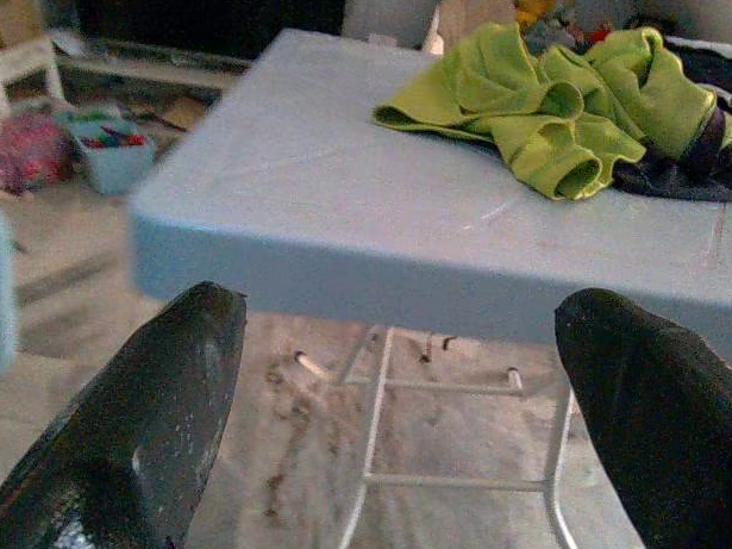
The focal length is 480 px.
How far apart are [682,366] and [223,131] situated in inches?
10.65

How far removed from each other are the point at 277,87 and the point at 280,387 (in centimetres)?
81.8

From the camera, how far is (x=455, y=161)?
0.30 m

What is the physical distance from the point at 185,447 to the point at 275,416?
101.4 centimetres

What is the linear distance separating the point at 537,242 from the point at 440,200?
5.3 centimetres

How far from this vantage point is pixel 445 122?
1.133 ft

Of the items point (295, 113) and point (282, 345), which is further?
point (282, 345)

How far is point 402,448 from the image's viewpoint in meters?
1.01

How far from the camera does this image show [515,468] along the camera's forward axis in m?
1.01

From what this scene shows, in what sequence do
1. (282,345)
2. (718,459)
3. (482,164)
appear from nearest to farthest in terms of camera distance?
1. (718,459)
2. (482,164)
3. (282,345)

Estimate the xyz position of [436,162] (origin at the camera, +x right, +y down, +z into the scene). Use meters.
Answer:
(0.043, -0.069, 0.297)

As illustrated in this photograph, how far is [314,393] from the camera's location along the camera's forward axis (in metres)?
1.10

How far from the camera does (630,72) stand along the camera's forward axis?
13.99 inches

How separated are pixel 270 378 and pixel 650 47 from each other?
0.96 meters

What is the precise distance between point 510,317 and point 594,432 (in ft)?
0.41

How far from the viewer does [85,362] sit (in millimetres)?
1065

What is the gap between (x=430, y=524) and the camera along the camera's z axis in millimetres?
893

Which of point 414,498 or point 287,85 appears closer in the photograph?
point 287,85

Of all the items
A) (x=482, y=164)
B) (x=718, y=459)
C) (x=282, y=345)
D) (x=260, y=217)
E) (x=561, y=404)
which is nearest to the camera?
(x=718, y=459)

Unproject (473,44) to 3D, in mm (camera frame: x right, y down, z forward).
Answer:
(89, -190, 399)

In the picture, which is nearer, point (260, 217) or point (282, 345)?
point (260, 217)

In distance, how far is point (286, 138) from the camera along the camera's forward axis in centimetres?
29.5

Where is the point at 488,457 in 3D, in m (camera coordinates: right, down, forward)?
(0.260, 0.388, 1.024)
